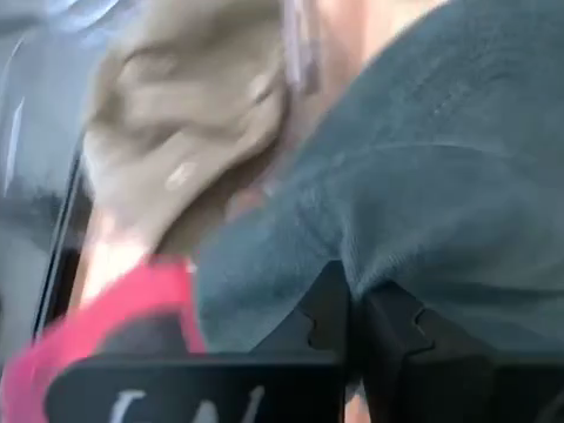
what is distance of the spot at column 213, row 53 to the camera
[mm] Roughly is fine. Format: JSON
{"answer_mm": 245}
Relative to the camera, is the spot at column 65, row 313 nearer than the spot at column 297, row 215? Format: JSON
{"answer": false}
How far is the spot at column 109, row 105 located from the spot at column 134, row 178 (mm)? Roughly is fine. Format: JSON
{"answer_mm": 50}
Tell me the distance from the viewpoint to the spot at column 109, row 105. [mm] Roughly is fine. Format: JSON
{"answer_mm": 252}
